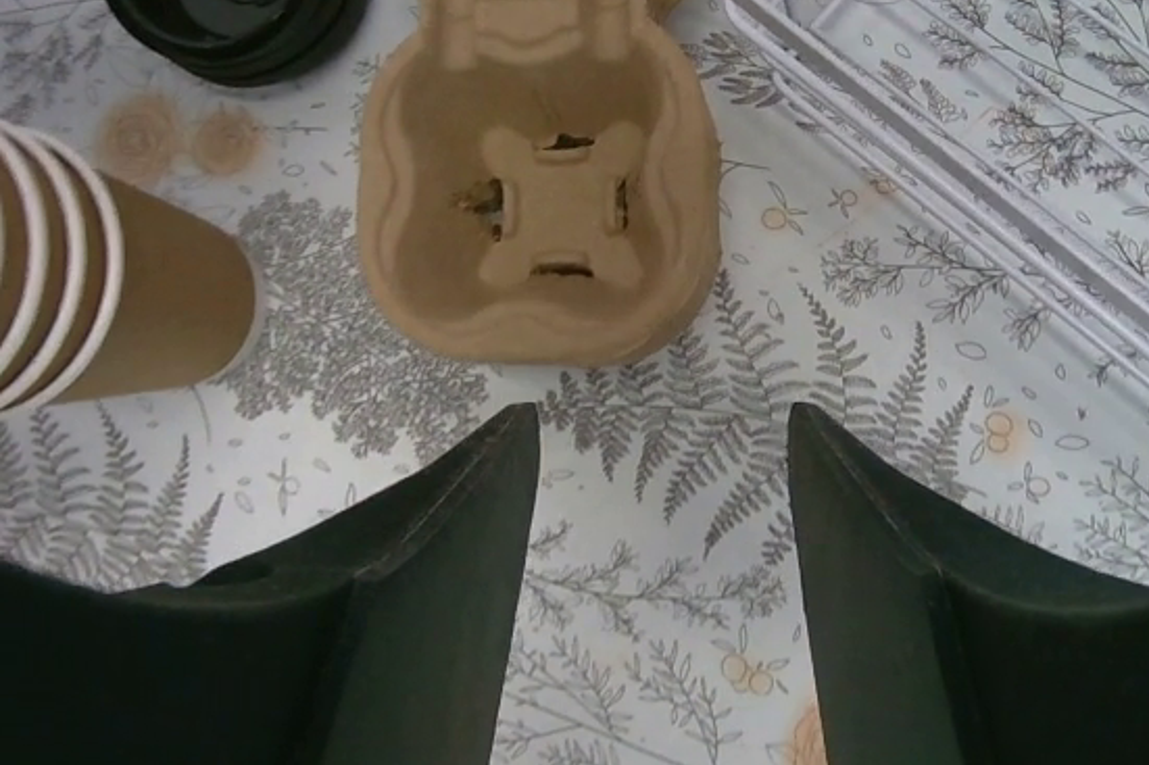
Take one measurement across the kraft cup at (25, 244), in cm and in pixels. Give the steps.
Real span ≈ 4.8 cm
Opposite edges: (25, 159), (25, 344)
Span in pixels = 344 - 159 = 185 px
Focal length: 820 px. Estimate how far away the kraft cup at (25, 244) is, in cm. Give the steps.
Depth = focal length · real span / span in pixels = 820 · 4.8 / 185 = 21.3 cm
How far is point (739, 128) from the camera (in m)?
0.303
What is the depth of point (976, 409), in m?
0.283
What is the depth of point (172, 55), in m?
0.295
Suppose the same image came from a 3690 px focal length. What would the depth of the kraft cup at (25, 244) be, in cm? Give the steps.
Depth = focal length · real span / span in pixels = 3690 · 4.8 / 185 = 95.7 cm
